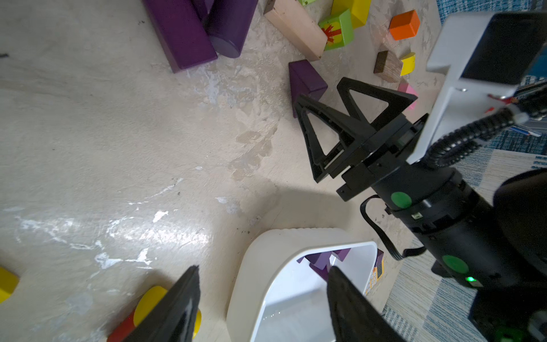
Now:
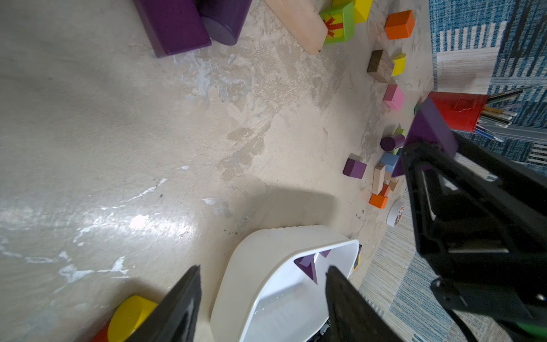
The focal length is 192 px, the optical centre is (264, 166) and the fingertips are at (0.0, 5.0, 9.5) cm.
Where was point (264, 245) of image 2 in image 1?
[274, 243]
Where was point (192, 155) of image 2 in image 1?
[205, 157]
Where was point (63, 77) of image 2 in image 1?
[101, 93]
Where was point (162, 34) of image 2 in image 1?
[176, 53]
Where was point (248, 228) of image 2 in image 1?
[260, 228]
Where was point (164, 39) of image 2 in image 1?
[178, 57]
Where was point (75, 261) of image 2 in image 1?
[107, 250]
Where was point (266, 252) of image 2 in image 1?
[276, 249]
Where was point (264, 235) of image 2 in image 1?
[275, 234]
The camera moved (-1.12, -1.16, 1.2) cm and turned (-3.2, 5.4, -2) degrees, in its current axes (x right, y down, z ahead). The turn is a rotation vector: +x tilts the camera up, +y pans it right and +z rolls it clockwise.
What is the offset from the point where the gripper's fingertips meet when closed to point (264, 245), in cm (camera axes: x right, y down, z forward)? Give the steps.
Same point in image 1: (274, 243)
Lens distortion: small
With the camera's turn undone = (274, 243) rotated by (3.2, -5.4, 2) degrees = (253, 231)
Shift in y = 231 − 245 = -14 px
Pixels from centre = 231 − 166 = 65 px
Depth = (focal length × move down − pixels from centre × move ahead) / shift = (192 × (-1.16) − 65 × 1.2) / (-14) = (-222.72 − 78) / (-14) = -300.72 / (-14) = 21.5 cm
Right of the camera ≈ 0.0 cm
Down from the camera ≈ 8.4 cm
Offset = (right, down, depth) − fingertips = (0.0, 8.4, 21.5) − (0.0, 5.0, 9.5) = (0.0, 3.4, 12.0) cm
Between the fingers? no
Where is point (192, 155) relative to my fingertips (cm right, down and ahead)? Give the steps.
Same point in image 1: (205, 157)
Lens distortion: small
With the camera's turn undone = (205, 157) rotated by (3.2, -5.4, 2) degrees = (185, 143)
Shift in y = 143 − 155 = -12 px
Pixels from centre = 143 − 166 = -23 px
Depth = (focal length × move down − pixels from centre × move ahead) / shift = (192 × (-1.16) − (-23) × 1.2) / (-12) = (-222.72 − (-27.6)) / (-12) = -195.12 / (-12) = 16.3 cm
Right of the camera = (x − centre x) × depth / focal length = (192 − 264) × 16.3 / 192 = -6.1 cm
Down from the camera = (y − centre y) × depth / focal length = (155 − 166) × 16.3 / 192 = -0.9 cm
Offset = (right, down, depth) − fingertips = (-6.1, -0.9, 16.3) − (0.0, 5.0, 9.5) = (-6.1, -5.9, 6.8) cm
Between the fingers? no
